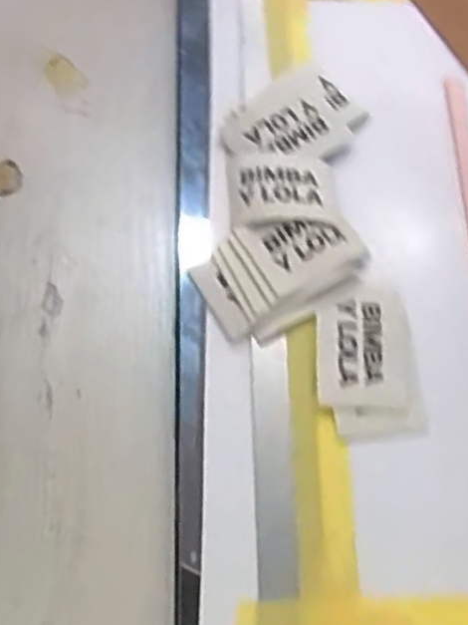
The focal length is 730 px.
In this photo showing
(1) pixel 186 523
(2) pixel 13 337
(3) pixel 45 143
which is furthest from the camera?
(3) pixel 45 143

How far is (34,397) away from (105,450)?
0.132ft

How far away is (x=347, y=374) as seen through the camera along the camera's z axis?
319 mm

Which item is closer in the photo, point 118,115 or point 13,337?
point 13,337

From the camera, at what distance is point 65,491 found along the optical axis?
0.32m

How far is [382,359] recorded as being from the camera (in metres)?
0.32

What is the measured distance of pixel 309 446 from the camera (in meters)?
0.31

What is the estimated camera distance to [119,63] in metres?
0.39

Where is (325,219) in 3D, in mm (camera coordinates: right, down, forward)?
(43, -44, 333)

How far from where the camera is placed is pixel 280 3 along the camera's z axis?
39.5 cm

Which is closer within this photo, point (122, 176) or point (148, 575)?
point (148, 575)

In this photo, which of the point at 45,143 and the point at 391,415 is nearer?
the point at 391,415

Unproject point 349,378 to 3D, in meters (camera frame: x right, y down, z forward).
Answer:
(0.051, 0.028, 0.319)

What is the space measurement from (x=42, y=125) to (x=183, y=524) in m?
0.22

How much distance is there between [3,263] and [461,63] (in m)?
0.27

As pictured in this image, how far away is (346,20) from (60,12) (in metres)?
0.16

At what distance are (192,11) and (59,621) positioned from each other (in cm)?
30.8

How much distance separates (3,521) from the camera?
12.34 inches

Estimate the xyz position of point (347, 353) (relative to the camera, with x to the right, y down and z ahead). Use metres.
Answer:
(0.051, 0.017, 0.323)

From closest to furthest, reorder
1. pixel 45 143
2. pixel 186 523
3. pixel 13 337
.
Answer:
pixel 186 523 → pixel 13 337 → pixel 45 143

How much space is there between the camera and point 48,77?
0.40 m

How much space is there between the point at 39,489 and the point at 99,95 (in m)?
0.20

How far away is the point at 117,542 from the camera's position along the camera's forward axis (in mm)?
315
